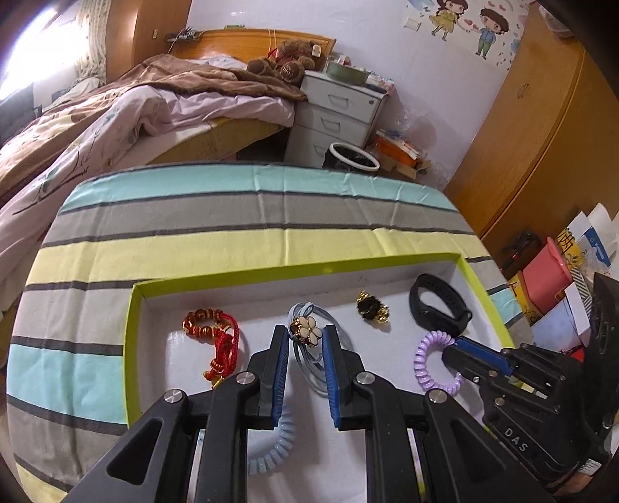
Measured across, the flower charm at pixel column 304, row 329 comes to 0.02m.
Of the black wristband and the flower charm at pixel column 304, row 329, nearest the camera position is the flower charm.
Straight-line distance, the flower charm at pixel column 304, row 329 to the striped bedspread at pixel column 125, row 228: 0.18m.
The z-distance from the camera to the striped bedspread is 0.17m.
